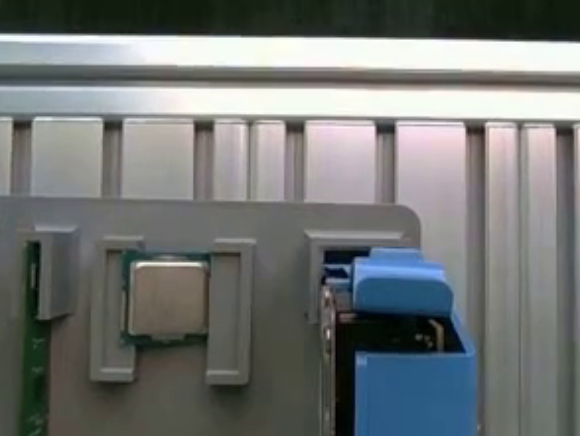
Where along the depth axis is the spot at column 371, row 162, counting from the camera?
339 millimetres.
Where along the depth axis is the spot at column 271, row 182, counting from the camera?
339 millimetres.
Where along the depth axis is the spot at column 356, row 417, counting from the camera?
129 millimetres.
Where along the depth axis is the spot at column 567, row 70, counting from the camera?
337 millimetres.
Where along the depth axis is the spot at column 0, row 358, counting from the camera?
335 millimetres.
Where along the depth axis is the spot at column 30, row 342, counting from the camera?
313 millimetres.
